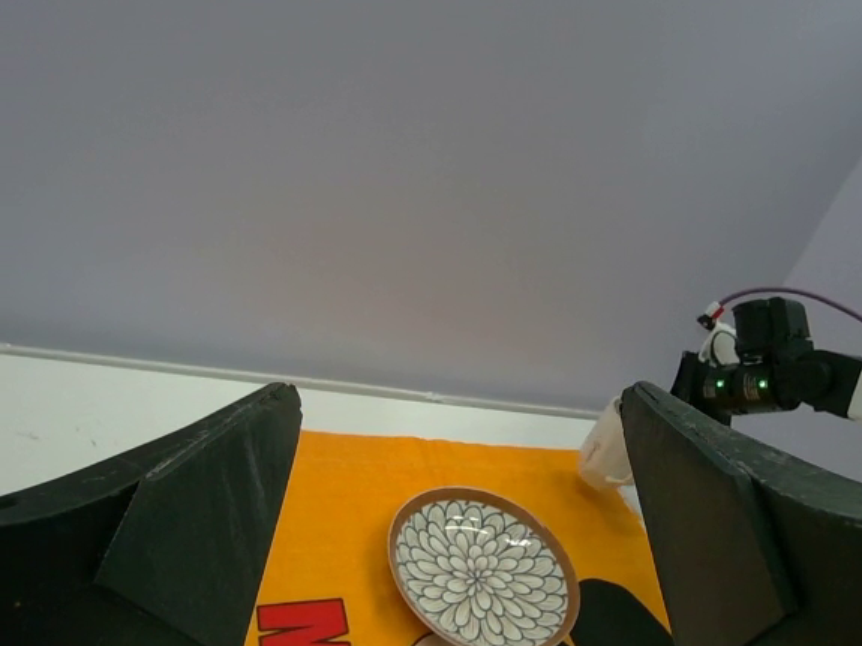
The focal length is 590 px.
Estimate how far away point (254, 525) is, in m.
0.120
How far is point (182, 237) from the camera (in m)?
0.674
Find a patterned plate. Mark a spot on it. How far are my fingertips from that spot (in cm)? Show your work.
Where the fingertips would meet: pixel (461, 390), depth ≈ 14.9 cm
Patterned plate: pixel (481, 571), depth ≈ 61.1 cm
Forward = object depth - fingertip depth = 61.1 - 14.9 = 46.2 cm
Right of the fingertips ≈ 0.4 cm
Down from the fingertips ≈ 24.0 cm
Distance = √(forward² + right² + down²) = √(46.2² + 0.4² + 24.0²) = 52.1 cm
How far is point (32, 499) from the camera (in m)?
0.075
